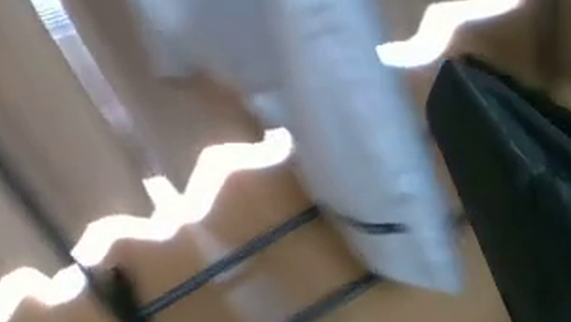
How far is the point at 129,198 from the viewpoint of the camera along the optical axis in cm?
106.6

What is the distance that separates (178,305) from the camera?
1.021 metres

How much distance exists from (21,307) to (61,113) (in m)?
0.418

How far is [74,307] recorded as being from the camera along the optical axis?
1065 mm

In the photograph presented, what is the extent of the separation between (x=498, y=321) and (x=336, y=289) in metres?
0.219

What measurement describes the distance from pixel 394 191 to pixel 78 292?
0.764 meters

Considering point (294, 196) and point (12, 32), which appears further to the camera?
point (294, 196)

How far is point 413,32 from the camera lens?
116.1 centimetres

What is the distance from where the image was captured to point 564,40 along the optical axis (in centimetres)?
115.0

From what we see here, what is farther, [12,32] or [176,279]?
[176,279]

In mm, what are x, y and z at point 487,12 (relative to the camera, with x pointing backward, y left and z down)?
(-1220, -364, -280)

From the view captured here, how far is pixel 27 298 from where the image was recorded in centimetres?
108.9

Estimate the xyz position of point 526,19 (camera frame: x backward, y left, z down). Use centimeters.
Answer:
(-122.4, -43.3, -26.4)

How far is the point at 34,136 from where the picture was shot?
90.4 cm

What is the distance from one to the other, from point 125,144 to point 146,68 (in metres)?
0.134

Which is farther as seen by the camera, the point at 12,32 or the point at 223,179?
the point at 223,179

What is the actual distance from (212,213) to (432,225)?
0.648m

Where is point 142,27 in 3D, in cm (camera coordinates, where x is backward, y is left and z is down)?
(-91.2, 22.0, -20.6)

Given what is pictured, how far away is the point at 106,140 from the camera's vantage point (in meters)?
0.968

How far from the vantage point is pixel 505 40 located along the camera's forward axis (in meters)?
1.204

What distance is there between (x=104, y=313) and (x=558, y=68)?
0.878 meters
